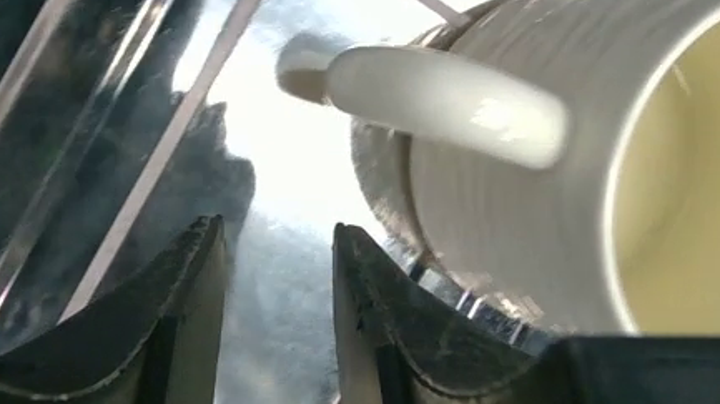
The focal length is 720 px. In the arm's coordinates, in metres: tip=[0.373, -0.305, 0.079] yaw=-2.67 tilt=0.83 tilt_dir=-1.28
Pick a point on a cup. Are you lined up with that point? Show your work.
Cup: pixel (690, 168)
Spot straight below the gripper: (239, 198)
Error right in the image ~ 0.131 m
Error up in the image ~ 0.008 m
Image right, in the arm's axes = (cos(yaw), sin(yaw)) = (cos(-2.67), sin(-2.67)) = (-0.891, -0.454)
Image up, in the arm's axes = (-sin(yaw), cos(yaw)) = (0.454, -0.891)
Move = error right * image right + error up * image up = 0.131 * (-0.891, -0.454) + 0.008 * (0.454, -0.891) = (-0.113, -0.067) m
Goal = tip + move = (0.373, -0.305) + (-0.113, -0.067) = (0.260, -0.372) m
Distance to move = sqrt((-0.113)**2 + (-0.067)**2) = 0.131 m
Lined up (within 0.02 m)? 0.131 >= 0.02, so no
